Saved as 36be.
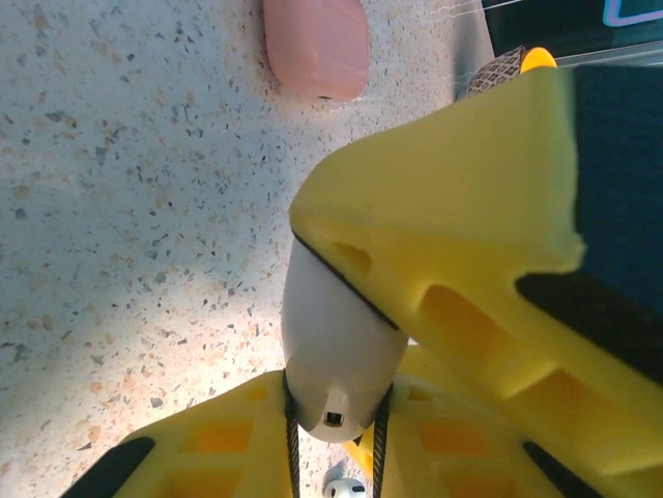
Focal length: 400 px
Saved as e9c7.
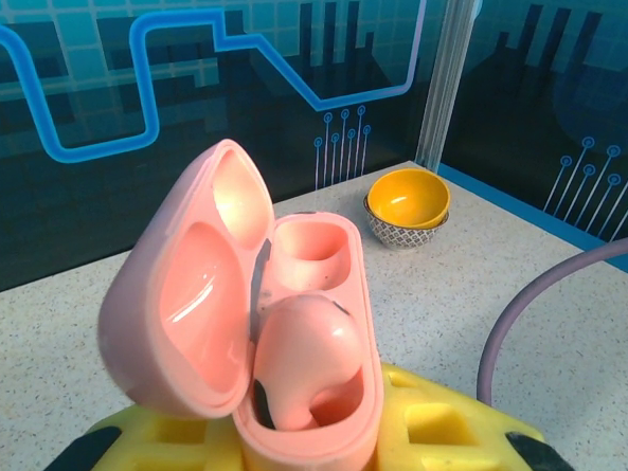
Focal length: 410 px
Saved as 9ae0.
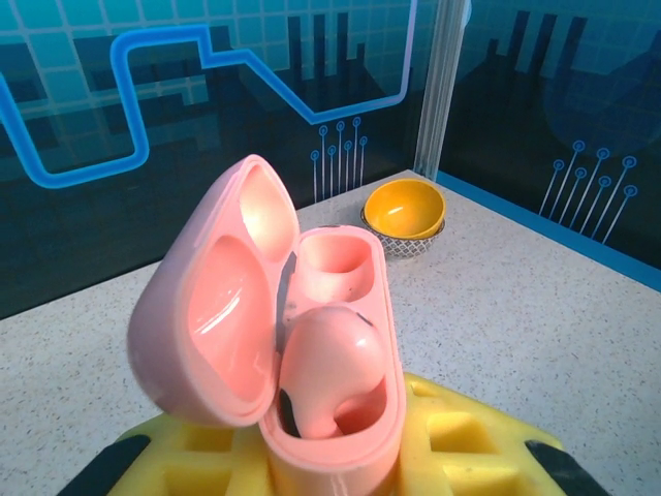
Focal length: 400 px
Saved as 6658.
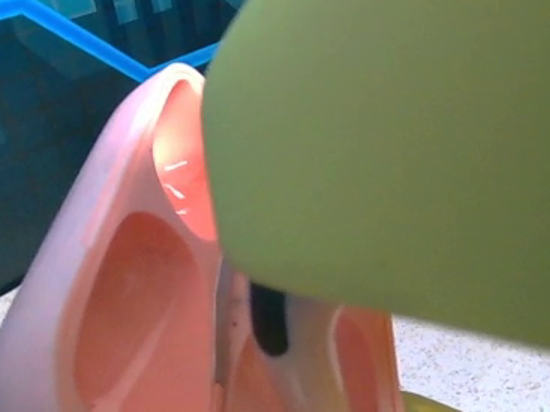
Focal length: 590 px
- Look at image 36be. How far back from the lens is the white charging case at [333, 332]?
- 6.3 centimetres
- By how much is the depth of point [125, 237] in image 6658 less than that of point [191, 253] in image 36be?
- 6.3 centimetres
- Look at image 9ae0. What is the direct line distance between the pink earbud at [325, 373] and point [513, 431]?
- 3.2 centimetres
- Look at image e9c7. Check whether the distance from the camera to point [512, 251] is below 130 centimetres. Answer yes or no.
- yes
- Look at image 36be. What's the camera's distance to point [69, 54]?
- 9.0 centimetres
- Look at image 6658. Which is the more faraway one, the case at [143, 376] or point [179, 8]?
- point [179, 8]
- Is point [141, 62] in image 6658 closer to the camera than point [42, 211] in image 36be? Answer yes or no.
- no
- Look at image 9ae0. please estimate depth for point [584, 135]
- 61.3 centimetres
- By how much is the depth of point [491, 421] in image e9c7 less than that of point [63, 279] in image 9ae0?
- 45.0 centimetres
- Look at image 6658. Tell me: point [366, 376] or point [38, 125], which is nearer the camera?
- point [366, 376]
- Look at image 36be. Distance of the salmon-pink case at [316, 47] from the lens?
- 14.3 centimetres
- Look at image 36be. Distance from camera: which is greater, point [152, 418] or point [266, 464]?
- point [152, 418]
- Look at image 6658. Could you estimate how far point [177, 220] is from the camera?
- 6.6 centimetres
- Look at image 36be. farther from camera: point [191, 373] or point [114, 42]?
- point [191, 373]
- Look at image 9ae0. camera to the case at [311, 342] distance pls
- 5.5 centimetres
